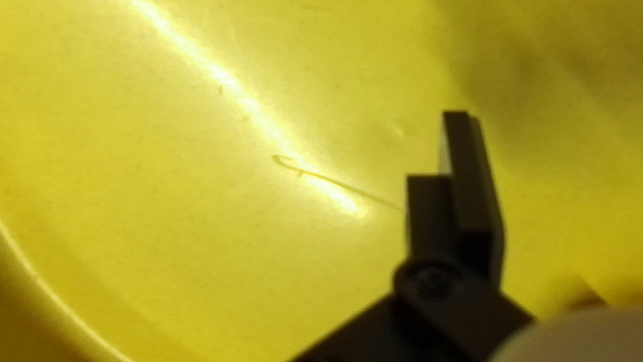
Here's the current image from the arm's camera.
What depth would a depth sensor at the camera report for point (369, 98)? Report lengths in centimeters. about 17.1 centimetres
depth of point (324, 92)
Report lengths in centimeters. about 17.1 centimetres
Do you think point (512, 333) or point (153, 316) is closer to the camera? point (512, 333)
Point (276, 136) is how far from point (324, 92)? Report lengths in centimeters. about 1.7 centimetres
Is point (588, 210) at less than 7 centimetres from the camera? no
